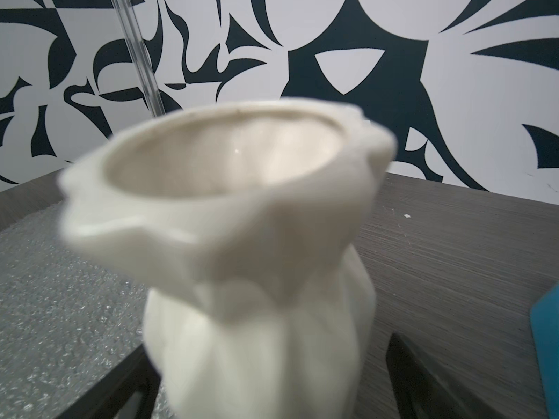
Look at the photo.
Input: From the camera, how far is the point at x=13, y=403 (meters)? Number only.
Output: 0.18
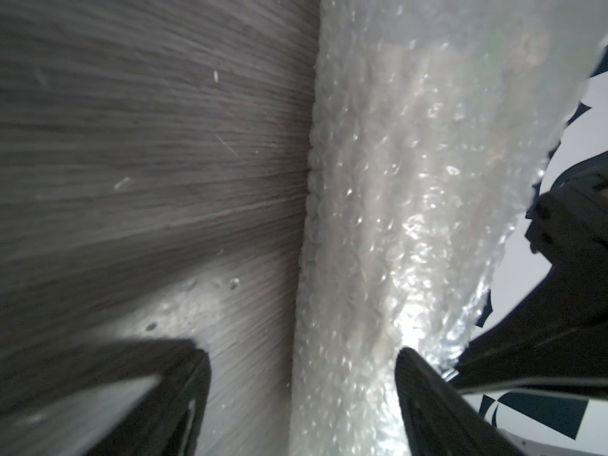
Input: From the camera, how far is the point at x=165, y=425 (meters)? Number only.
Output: 0.06
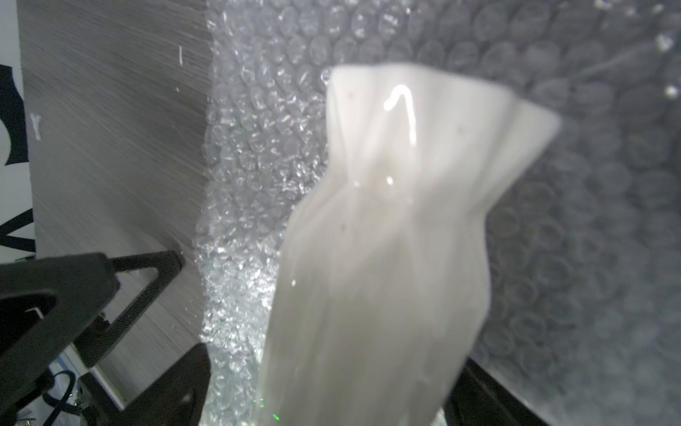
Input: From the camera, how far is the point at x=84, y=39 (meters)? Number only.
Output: 0.17
